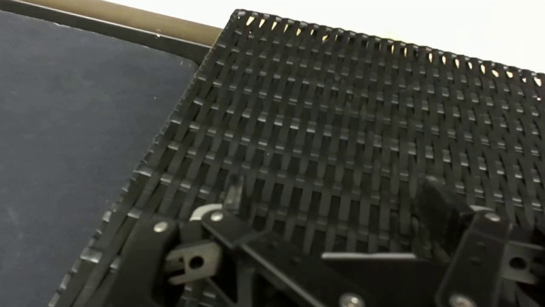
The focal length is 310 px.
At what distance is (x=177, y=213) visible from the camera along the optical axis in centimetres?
17.7

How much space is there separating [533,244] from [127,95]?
29.0 cm

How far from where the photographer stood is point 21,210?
0.21 meters

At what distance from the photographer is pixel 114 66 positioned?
0.30 meters

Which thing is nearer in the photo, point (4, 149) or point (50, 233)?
point (50, 233)

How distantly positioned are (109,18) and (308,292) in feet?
1.17

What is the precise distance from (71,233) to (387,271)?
19.8 cm

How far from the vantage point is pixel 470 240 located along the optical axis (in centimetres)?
9.6

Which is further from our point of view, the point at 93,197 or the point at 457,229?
the point at 93,197

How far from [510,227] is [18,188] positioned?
27.9 cm

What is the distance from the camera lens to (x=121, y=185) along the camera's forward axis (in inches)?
8.87

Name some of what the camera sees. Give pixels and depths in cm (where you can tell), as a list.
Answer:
- dark panel (85, 128): 25.0 cm
- weave (340, 111)

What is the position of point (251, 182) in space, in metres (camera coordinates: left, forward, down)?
(0.014, 0.197, 0.017)

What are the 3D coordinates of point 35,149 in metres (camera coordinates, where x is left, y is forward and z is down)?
(0.178, 0.234, -0.004)

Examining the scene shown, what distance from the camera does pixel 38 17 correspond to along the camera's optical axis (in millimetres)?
321

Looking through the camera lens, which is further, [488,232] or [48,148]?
[48,148]

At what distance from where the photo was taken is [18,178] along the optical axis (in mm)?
219

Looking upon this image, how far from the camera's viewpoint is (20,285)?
180 millimetres
